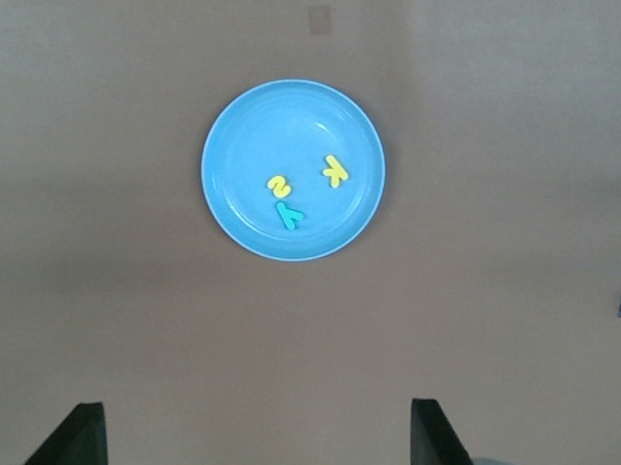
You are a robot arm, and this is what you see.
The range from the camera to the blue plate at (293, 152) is 57.1 cm.
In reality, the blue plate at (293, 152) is 19.8 cm wide.
